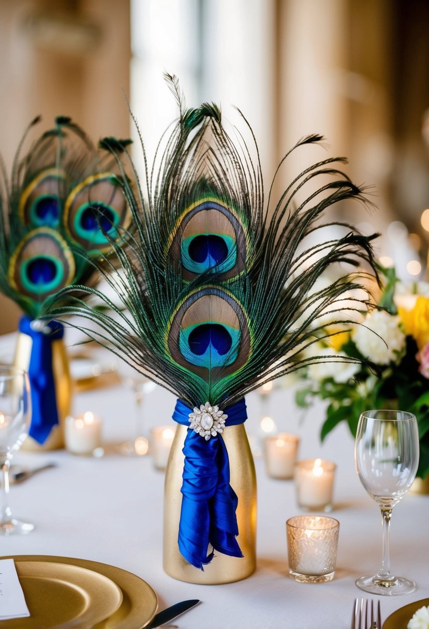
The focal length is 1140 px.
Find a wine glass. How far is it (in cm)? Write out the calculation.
Location: (386, 480)
Opposite edges: (385, 594), (387, 411)
Size in pixels = √((387 − 385)² + (594 − 411)²) = 183 px
Physical size ≈ 17.9 cm
Distance from the camera = focal length × physical size / size in pixels = 1140 × 17.9 / 183 = 111.5 cm
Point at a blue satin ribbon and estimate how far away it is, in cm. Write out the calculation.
Location: (207, 492)
Opposite edges: (202, 569), (225, 408)
Size in pixels = √((225 − 202)² + (569 − 408)²) = 163 px
Physical size ≈ 16.2 cm
Distance from the camera = focal length × physical size / size in pixels = 1140 × 16.2 / 163 = 113.3 cm
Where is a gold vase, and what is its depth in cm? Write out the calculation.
Location: (244, 513)
Opposite edges: (206, 584), (225, 428)
Size in pixels = √((225 − 206)² + (584 − 428)²) = 157 px
Physical size ≈ 16.0 cm
Distance from the camera = focal length × physical size / size in pixels = 1140 × 16.0 / 157 = 116.2 cm
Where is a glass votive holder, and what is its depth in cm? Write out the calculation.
Location: (312, 548)
Opposite edges: (312, 515), (312, 582)
Size in pixels = 582 − 515 = 67 px
Physical size ≈ 6.8 cm
Distance from the camera = focal length × physical size / size in pixels = 1140 × 6.8 / 67 = 115.7 cm
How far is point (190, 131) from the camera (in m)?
1.111
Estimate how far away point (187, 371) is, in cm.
113.0
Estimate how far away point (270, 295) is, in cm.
111.3
